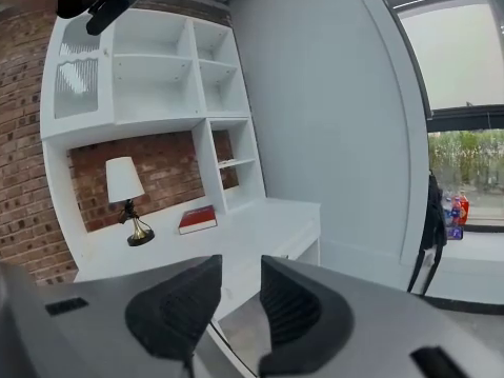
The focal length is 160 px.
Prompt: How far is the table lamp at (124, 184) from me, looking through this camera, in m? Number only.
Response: 0.570

